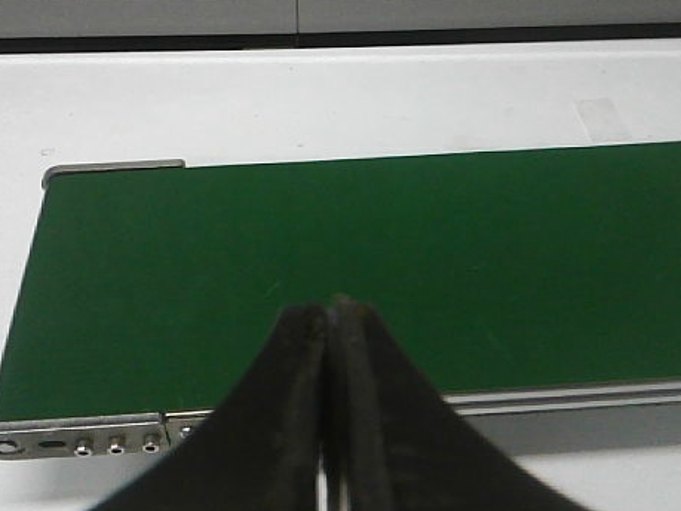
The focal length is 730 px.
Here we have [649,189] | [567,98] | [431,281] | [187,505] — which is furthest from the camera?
[567,98]

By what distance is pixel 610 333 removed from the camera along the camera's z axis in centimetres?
35.0

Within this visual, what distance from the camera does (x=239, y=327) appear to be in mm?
349

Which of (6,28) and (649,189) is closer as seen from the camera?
(649,189)

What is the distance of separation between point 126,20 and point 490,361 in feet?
1.33

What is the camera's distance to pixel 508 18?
58.8 centimetres

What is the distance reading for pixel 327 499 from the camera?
9.3 cm

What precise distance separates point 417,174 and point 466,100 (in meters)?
0.17

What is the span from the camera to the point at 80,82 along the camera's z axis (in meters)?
0.56

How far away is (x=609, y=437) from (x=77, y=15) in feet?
1.57

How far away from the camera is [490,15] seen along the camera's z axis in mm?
584

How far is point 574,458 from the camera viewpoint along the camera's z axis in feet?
1.27

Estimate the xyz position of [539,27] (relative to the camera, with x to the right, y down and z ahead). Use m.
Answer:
(0.166, -0.189, 0.597)

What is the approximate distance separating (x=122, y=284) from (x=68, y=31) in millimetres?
309

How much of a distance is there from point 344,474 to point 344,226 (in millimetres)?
300

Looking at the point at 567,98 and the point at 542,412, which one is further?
the point at 567,98

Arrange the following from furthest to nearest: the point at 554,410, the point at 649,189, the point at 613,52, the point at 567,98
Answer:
the point at 613,52 > the point at 567,98 > the point at 649,189 > the point at 554,410

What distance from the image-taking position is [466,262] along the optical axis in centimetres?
37.5

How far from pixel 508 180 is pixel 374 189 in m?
0.08

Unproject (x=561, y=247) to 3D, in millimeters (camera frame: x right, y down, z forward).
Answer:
(114, -5, 381)

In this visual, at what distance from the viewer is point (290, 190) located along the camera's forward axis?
403 mm

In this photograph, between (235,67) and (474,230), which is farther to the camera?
(235,67)

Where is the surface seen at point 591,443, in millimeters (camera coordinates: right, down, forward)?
(129, 96, 392)
